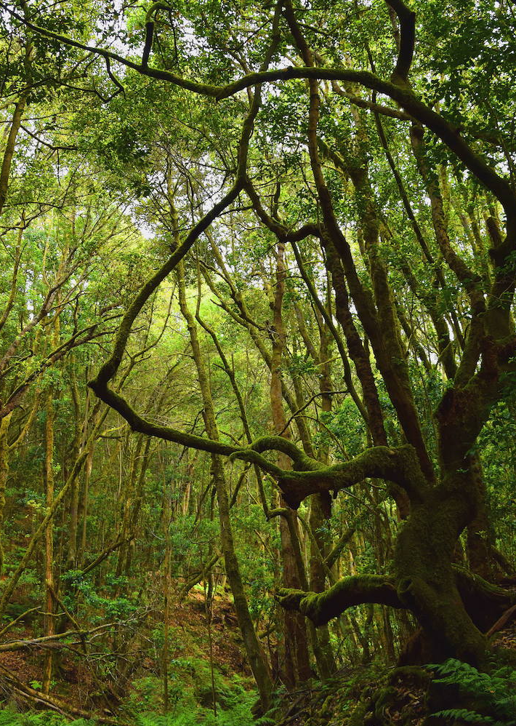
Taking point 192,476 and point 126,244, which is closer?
point 126,244

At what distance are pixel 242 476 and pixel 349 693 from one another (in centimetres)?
362

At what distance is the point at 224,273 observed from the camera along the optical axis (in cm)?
1339

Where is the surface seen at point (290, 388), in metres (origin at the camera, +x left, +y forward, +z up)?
(-1.30, 23.76, -1.07)

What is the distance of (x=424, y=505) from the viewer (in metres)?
5.72

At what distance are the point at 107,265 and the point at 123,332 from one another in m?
10.8

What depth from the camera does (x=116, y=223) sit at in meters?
14.8

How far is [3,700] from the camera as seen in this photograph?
32.4 feet

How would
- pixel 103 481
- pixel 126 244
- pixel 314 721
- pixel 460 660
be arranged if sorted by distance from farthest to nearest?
pixel 103 481 > pixel 126 244 > pixel 314 721 > pixel 460 660

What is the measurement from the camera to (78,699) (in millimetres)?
12499

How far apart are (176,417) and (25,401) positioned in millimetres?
6590

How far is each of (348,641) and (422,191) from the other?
10.3 meters

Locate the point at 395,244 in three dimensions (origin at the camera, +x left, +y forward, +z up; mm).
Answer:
(-1985, 8614, 1699)

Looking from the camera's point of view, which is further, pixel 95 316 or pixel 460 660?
pixel 95 316

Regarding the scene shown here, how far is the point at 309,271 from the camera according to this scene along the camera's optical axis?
12.2 meters

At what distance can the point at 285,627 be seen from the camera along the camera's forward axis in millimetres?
10749

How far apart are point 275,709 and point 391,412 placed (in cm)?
525

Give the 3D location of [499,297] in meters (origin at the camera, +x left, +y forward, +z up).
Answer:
(-2.35, 5.79, 0.62)

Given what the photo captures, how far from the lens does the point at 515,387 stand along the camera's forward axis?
16.8 ft

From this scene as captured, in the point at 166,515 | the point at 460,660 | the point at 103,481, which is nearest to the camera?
the point at 460,660

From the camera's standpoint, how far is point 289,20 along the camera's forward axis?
7283 millimetres

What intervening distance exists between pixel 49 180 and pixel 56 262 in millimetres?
3407

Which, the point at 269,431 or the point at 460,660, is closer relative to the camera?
the point at 460,660
